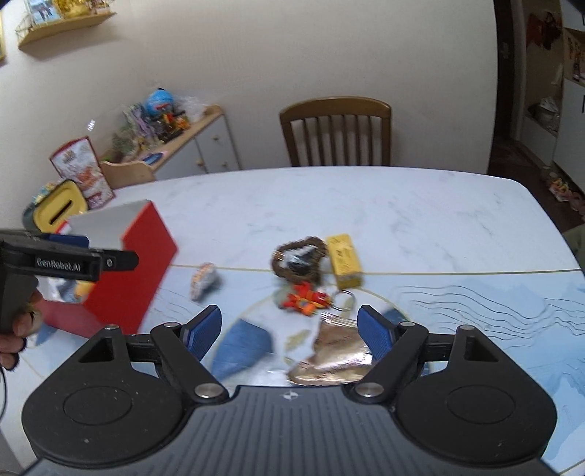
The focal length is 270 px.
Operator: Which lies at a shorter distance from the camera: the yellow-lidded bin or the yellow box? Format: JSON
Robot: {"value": "yellow box"}
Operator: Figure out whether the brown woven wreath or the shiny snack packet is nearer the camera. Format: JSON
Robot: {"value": "shiny snack packet"}
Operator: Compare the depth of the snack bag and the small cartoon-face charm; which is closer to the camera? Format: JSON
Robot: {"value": "small cartoon-face charm"}
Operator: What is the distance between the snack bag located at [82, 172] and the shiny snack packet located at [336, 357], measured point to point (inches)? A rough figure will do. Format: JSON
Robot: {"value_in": 32}
